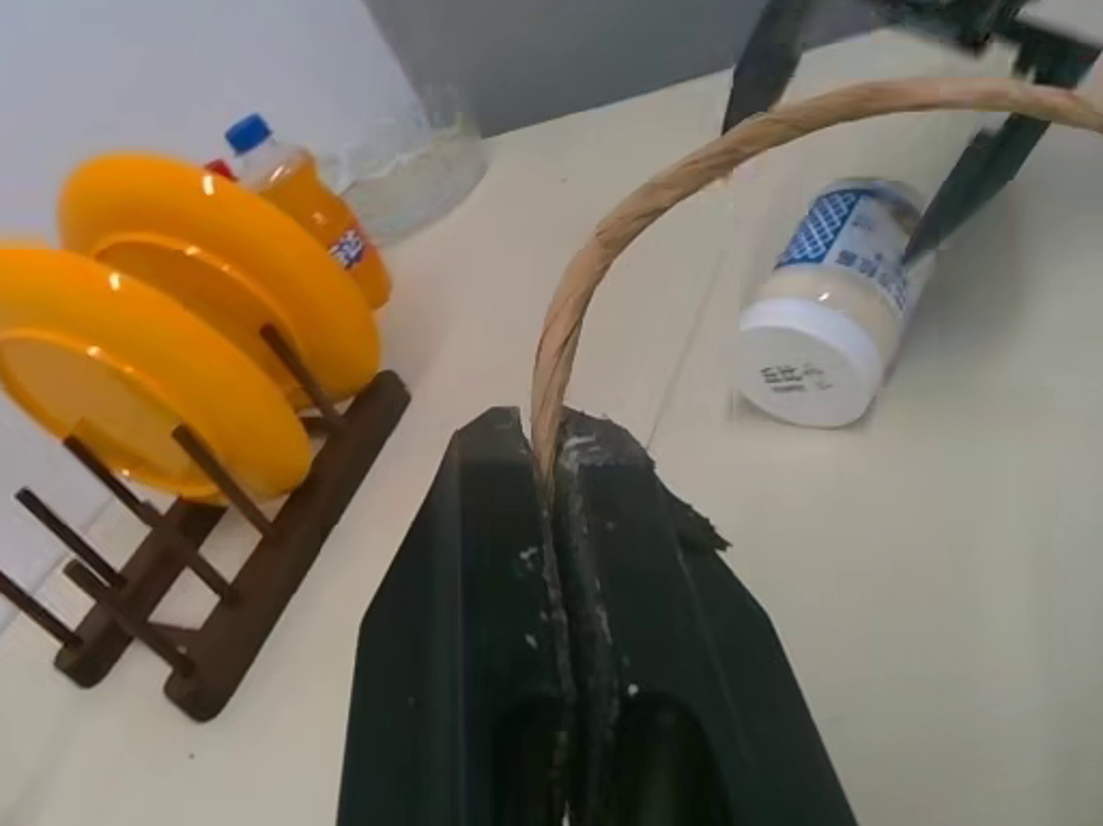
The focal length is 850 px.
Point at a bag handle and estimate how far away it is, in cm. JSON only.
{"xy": [805, 117], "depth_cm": 8.5}
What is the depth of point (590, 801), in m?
0.06
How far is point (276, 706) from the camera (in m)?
0.36
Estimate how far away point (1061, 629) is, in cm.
23.1
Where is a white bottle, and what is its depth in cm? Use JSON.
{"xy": [824, 325], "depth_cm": 30.1}
